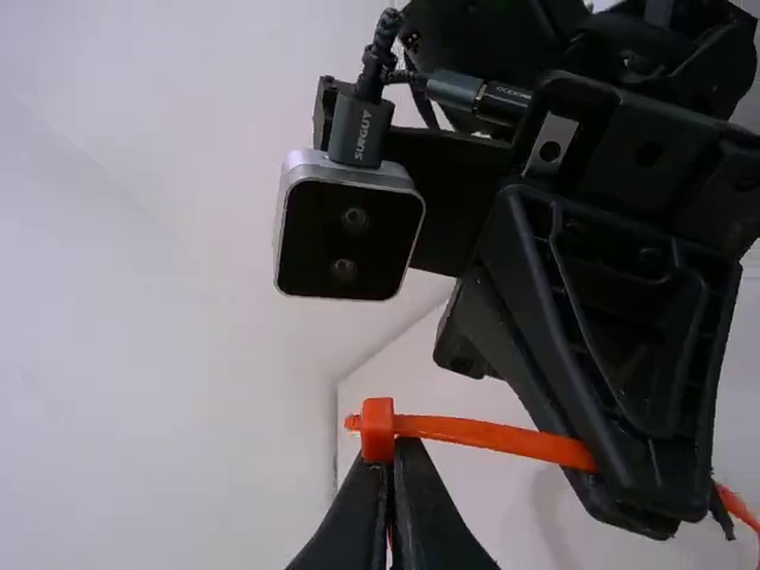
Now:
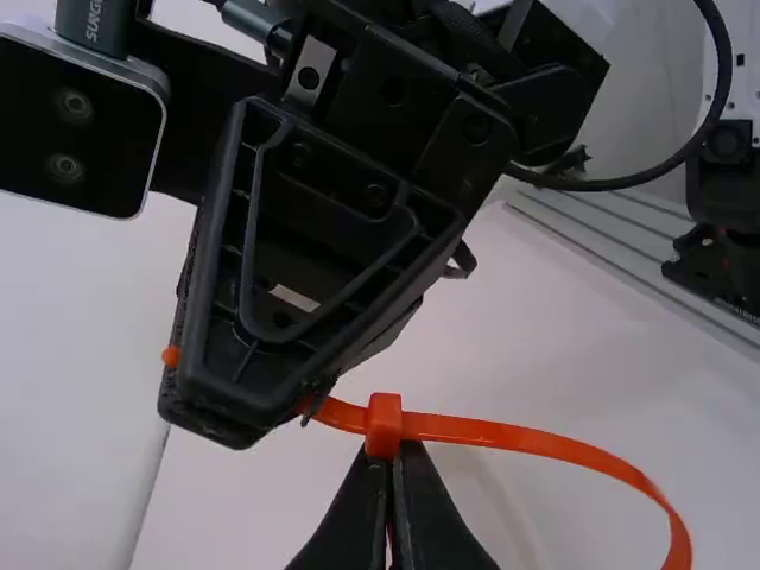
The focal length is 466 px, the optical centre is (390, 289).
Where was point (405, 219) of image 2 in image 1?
moved
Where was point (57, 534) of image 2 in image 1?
[281, 548]
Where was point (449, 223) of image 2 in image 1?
moved
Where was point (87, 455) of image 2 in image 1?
[283, 482]
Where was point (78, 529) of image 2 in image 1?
[294, 543]
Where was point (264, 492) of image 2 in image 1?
hidden
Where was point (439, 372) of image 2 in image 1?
hidden
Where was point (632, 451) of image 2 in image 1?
out of view
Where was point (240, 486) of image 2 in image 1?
hidden
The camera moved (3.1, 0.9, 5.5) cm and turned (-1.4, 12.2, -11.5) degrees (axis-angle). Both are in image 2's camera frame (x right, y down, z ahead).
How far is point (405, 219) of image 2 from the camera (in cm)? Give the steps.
In image 1: it moved, so can't triangulate
Depth by eye ≈ 11.5 cm
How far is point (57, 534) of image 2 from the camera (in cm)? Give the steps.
In image 1: (281, 548)
Lens distortion: small
With the camera's turn undone = (281, 548) rotated by (1.4, -12.2, 11.5) degrees = (118, 516)
Disparity in x = 118 − 57 = 61 px
Pixels from centre = 118 − 390 = -272 px
Depth = (focal length × move right − pixels from centre × move ahead) / disparity = (466 × 3.1 − (-272) × 5.5) / 61 = (1444.6 − (-1496)) / 61 = 2940.6 / 61 = 48.2 cm
